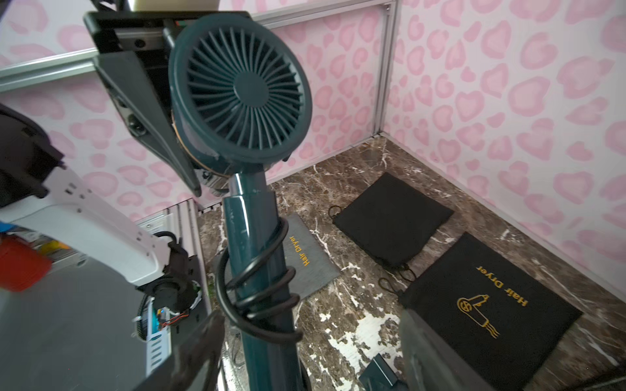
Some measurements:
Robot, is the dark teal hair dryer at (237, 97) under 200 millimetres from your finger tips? yes
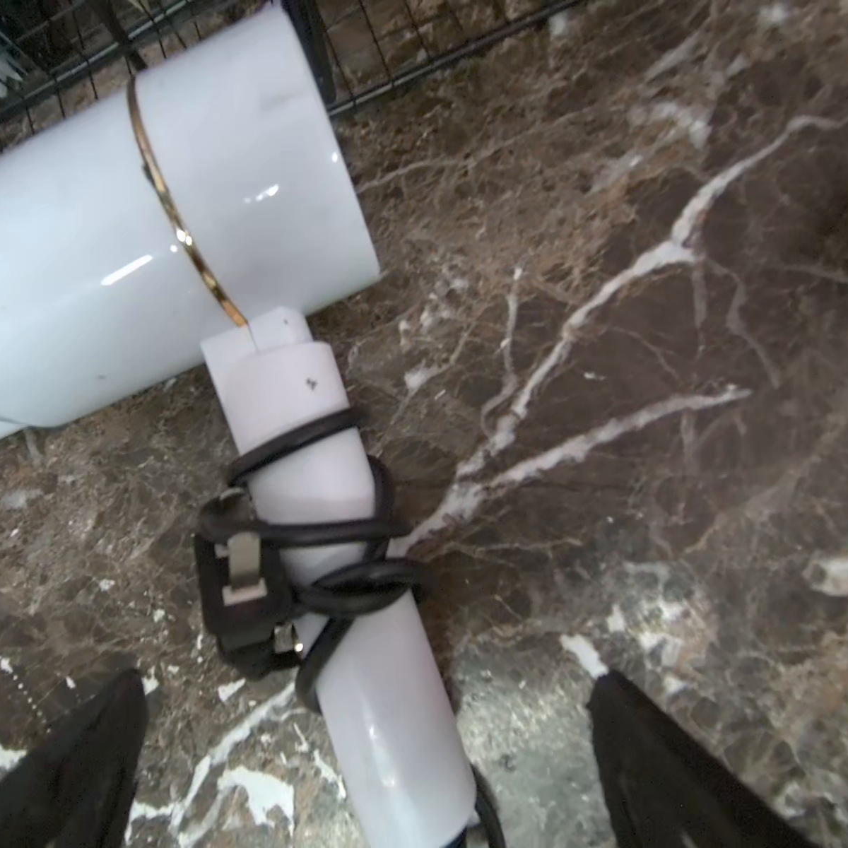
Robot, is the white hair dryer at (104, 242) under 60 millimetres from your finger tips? no
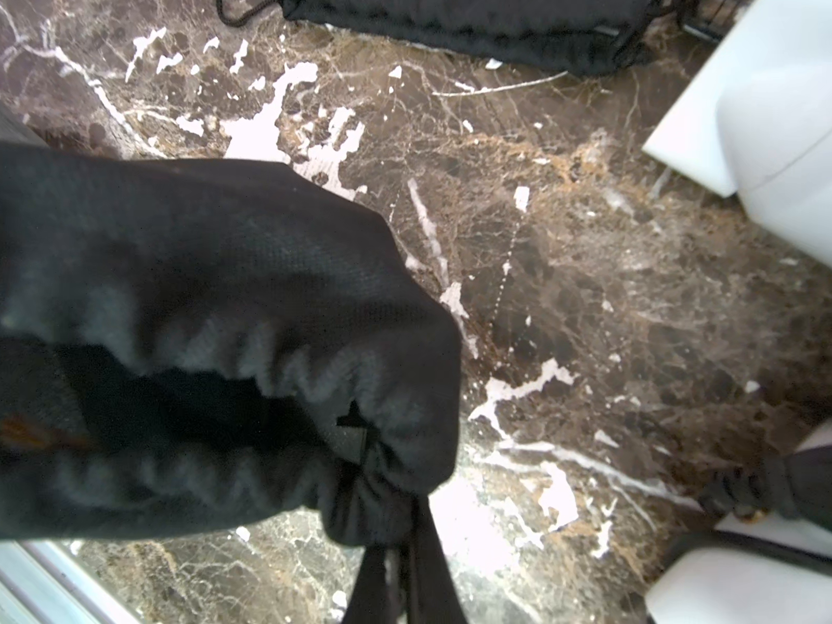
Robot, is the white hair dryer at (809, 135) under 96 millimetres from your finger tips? no
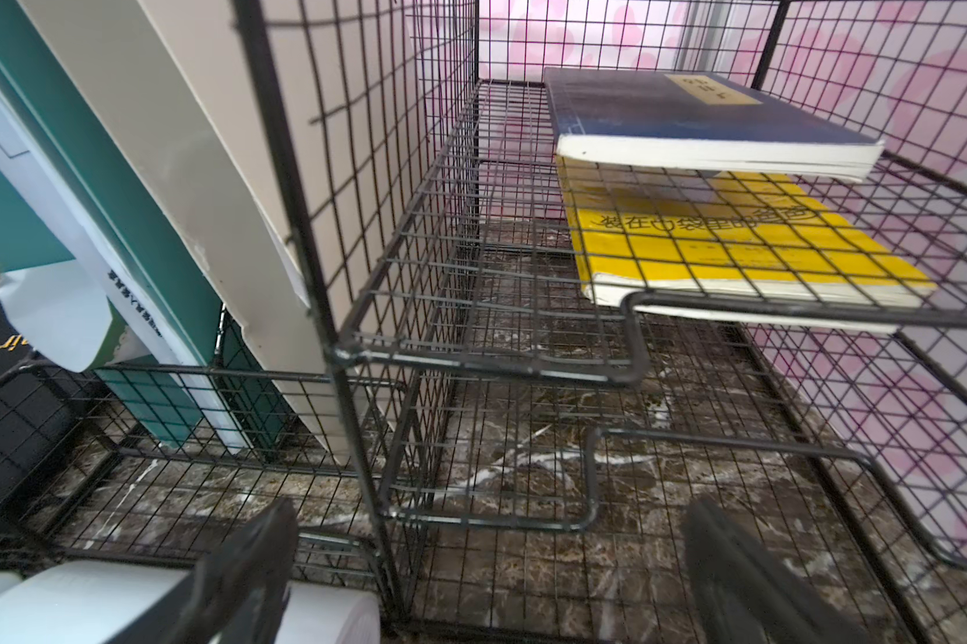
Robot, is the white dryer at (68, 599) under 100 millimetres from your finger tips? no
